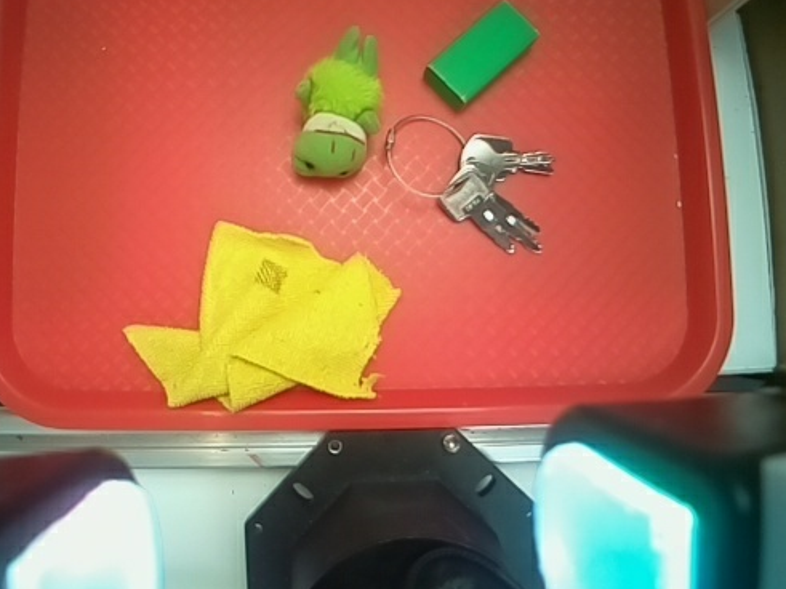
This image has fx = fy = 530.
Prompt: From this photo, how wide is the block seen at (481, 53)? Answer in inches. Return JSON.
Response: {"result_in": 1.2}

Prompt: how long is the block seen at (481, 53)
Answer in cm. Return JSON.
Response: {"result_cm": 6.6}

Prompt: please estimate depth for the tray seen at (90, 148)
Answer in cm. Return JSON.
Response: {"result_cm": 29.0}

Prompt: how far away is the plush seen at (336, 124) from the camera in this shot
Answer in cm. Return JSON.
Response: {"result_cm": 26.3}

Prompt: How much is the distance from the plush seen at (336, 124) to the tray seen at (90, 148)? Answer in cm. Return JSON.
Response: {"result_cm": 14.2}

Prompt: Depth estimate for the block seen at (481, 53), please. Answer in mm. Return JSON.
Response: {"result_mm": 287}

